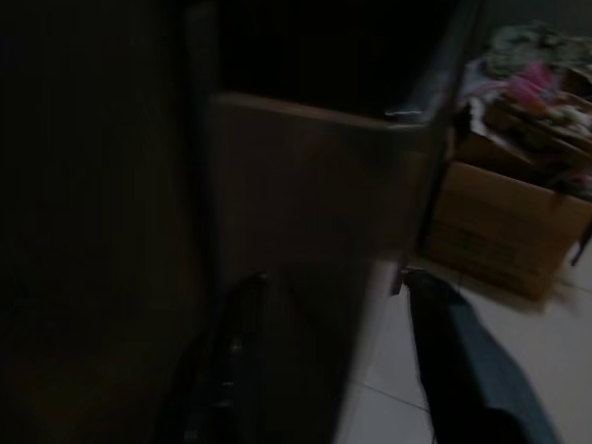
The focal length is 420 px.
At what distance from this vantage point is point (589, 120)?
1009mm

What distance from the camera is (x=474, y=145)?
1000 mm

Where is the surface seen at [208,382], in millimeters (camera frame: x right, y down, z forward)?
(-15, 28, 74)

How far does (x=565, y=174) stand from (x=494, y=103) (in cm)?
23.1

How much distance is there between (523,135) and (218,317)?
1.072 meters

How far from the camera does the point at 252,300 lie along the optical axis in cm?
9.5

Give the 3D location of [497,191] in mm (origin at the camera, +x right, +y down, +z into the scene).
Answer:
(476, -71, 984)

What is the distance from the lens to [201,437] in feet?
0.225

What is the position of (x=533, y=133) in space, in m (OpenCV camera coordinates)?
(0.555, -0.207, 0.968)

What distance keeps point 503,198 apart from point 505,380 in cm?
102.4

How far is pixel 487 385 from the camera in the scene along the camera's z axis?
2.77 inches

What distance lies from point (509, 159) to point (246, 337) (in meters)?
1.058

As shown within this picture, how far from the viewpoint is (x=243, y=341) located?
8.2cm

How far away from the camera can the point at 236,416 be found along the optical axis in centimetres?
7.3

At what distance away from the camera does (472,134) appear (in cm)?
98.9

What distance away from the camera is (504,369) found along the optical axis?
7.3cm

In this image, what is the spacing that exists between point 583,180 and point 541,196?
0.113 metres
